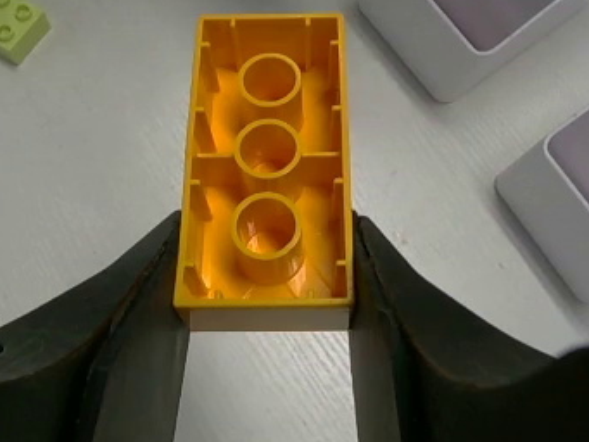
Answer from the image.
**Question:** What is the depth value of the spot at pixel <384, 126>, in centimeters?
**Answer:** 40.9 cm or so.

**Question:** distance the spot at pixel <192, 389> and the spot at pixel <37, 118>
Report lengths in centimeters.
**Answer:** ~17.7 cm

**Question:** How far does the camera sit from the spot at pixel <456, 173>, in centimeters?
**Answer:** The spot at pixel <456, 173> sits about 40.7 cm away.

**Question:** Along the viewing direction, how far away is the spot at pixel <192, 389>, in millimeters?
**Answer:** Looks like 364 mm.

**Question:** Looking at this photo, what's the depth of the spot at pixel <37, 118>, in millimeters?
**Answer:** Around 389 mm.

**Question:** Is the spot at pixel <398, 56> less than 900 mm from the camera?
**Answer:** Yes

